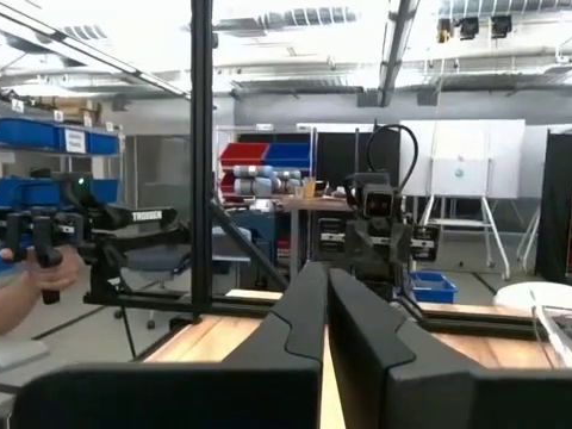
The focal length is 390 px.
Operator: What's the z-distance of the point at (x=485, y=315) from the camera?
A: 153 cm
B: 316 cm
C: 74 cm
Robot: C
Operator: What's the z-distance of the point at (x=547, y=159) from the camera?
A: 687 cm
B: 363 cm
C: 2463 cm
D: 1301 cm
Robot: B
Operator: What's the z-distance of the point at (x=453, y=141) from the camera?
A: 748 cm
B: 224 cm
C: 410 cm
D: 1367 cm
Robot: C
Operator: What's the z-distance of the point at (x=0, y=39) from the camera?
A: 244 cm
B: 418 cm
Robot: B
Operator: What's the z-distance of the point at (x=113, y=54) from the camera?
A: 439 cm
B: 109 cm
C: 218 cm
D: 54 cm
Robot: A
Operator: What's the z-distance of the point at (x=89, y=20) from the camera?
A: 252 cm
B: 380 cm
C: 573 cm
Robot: B
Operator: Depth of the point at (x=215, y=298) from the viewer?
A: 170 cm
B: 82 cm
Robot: B
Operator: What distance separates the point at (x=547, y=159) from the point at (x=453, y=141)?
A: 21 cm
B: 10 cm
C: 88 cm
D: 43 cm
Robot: C
